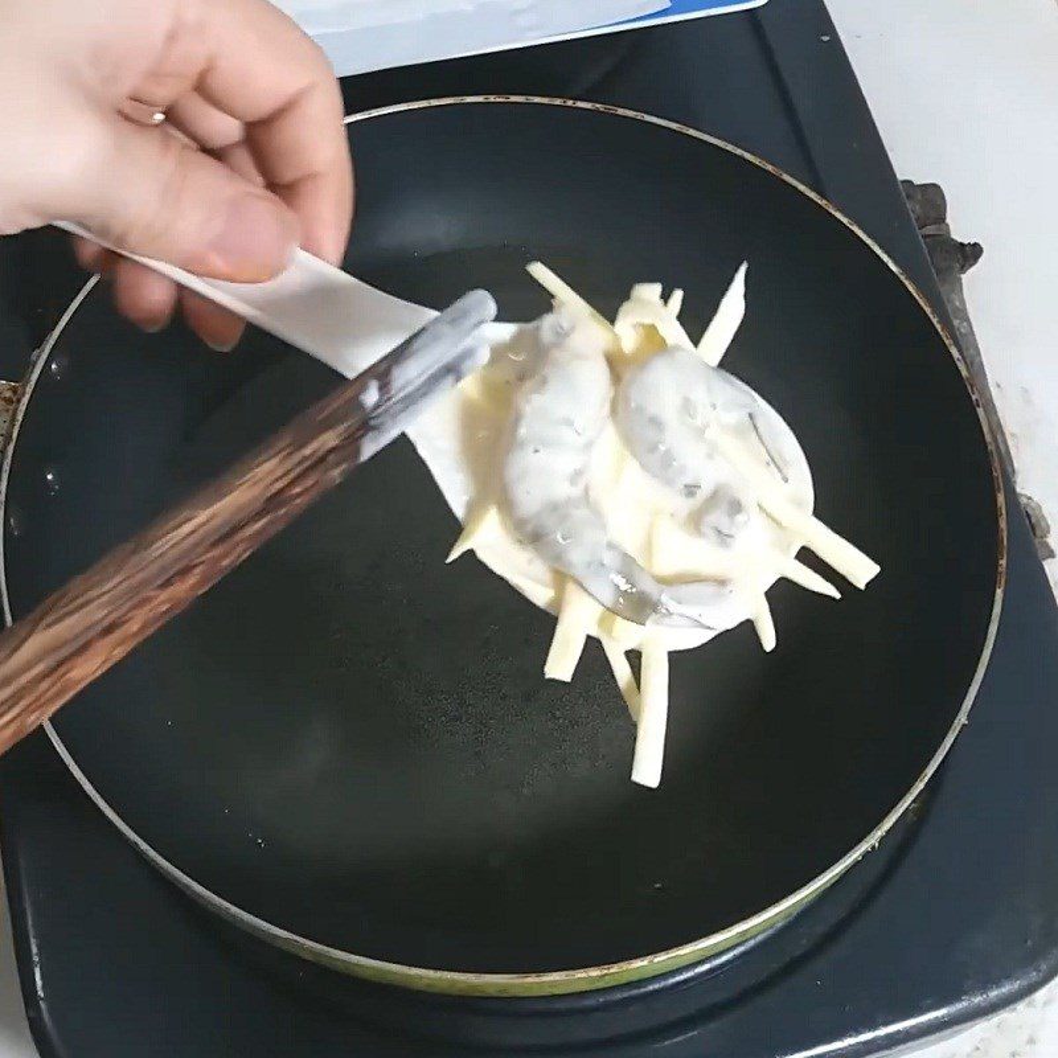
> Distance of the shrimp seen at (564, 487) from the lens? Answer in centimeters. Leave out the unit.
39.7
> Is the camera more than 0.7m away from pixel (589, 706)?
No
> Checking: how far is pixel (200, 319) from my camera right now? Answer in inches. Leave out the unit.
17.2
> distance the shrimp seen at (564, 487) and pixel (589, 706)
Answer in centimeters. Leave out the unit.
4.7
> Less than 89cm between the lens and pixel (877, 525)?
Yes
